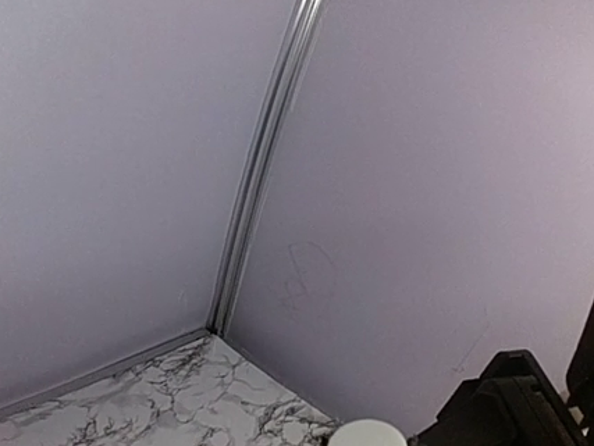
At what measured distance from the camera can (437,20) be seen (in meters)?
0.615

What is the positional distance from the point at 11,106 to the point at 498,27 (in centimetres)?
62.0

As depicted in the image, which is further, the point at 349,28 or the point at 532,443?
the point at 349,28

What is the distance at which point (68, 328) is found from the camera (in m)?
0.638

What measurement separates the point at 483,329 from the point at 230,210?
0.474 meters

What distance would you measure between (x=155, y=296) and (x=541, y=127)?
652mm

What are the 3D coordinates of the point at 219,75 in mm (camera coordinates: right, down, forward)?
(-120, -218, 676)

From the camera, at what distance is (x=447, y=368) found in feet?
2.211

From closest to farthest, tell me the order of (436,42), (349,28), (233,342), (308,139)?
1. (436,42)
2. (349,28)
3. (308,139)
4. (233,342)

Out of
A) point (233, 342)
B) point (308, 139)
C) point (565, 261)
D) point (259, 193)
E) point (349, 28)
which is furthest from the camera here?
point (233, 342)

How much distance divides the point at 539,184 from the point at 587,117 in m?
0.113

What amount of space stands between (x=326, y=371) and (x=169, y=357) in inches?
10.98

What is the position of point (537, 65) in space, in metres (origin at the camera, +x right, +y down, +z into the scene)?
(0.315, -0.212, 0.543)

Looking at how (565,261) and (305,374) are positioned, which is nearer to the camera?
(565,261)

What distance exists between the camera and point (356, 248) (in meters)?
0.741

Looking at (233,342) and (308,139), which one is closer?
(308,139)

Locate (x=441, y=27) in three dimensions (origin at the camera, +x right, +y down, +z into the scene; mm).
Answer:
(202, -284, 614)

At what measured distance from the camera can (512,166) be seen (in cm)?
58.2

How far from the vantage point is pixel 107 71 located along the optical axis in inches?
20.80

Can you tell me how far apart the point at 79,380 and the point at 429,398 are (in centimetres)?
55.7

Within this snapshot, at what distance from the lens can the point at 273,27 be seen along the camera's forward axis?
2.342 ft

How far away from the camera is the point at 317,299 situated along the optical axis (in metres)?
0.798

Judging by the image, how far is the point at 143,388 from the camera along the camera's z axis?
27.36 inches
